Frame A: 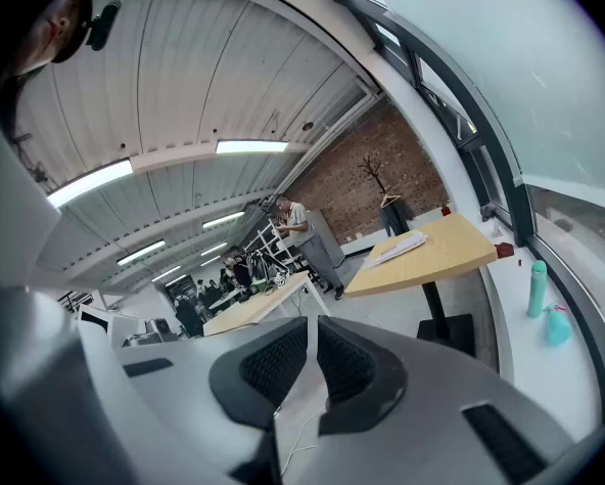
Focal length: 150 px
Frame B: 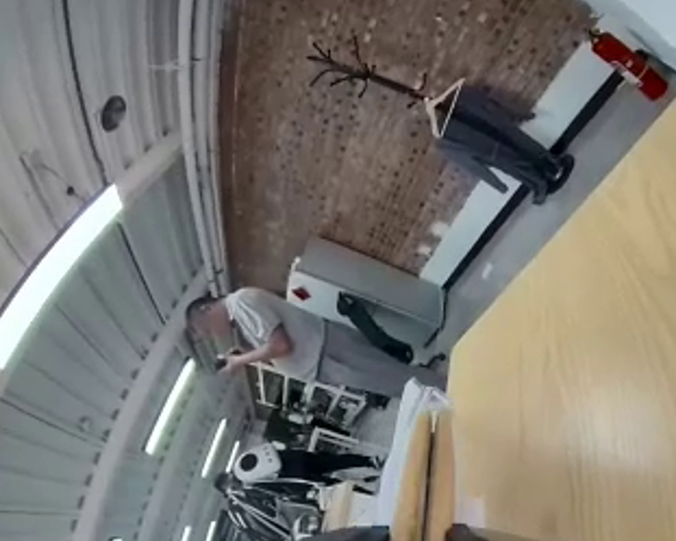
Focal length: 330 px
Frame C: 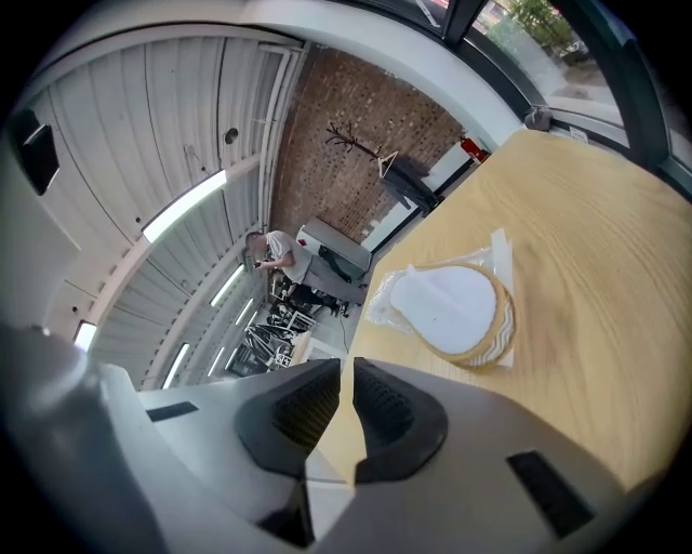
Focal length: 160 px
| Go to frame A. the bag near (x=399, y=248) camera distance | 2.4 ft |
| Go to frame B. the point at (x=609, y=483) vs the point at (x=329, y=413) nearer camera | The point at (x=609, y=483) |
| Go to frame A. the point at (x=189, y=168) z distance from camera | 7.0 ft |
